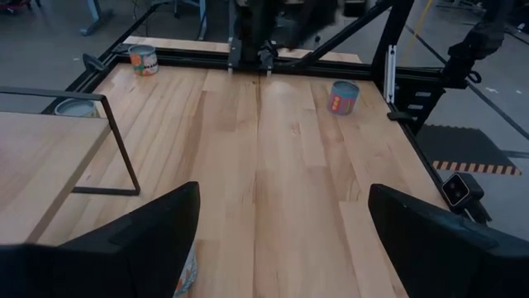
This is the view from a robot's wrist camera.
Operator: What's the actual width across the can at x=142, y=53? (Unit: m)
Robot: Best guess: 0.062 m.
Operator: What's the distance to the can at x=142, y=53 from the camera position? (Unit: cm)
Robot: Estimated at 66.6 cm.
